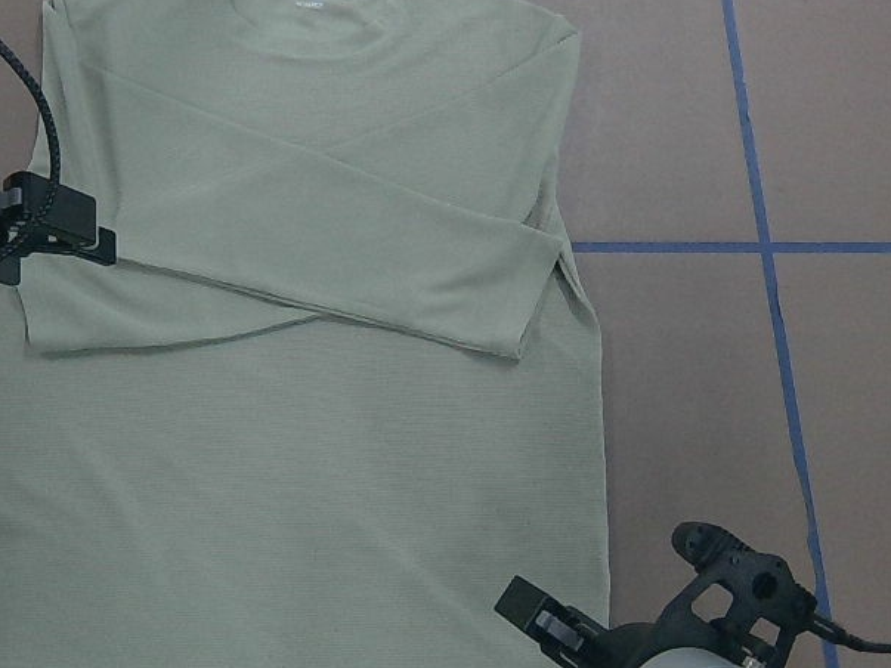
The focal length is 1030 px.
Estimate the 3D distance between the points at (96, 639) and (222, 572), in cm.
10.5
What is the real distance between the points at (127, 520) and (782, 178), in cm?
64.7
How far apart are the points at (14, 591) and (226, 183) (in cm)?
38.5
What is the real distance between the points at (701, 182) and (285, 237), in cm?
37.8
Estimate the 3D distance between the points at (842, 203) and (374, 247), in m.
0.42
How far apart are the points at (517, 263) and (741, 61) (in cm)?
31.7
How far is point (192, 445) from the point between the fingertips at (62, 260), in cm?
21.8
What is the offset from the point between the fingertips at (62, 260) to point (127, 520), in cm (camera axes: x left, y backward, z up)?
-1.4, -14.1, -18.8
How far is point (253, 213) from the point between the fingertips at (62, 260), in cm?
26.6
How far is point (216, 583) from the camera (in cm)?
79.2
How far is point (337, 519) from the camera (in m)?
0.81
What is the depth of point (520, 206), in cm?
89.0
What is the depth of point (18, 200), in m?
0.55
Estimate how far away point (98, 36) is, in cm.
97.4
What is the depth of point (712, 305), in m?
0.89
